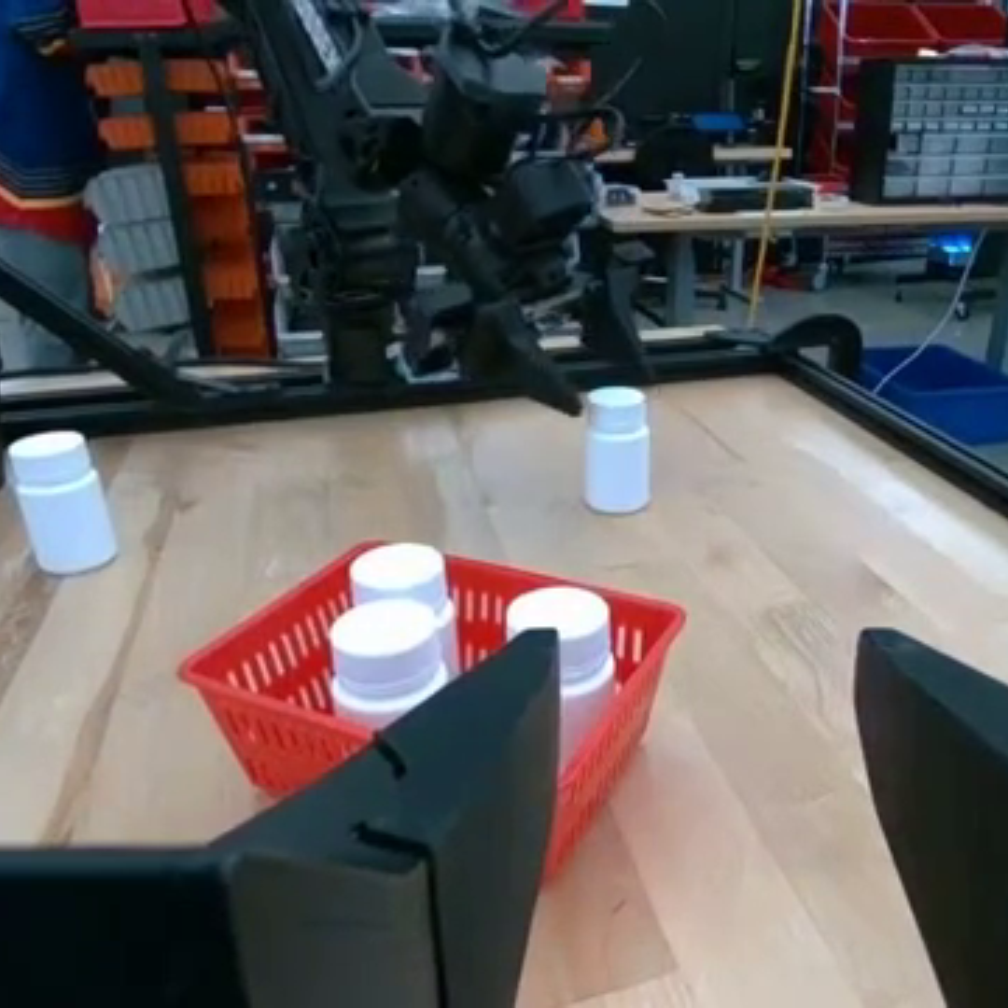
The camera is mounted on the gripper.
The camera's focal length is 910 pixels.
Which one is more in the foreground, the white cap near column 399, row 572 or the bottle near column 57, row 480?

The white cap.

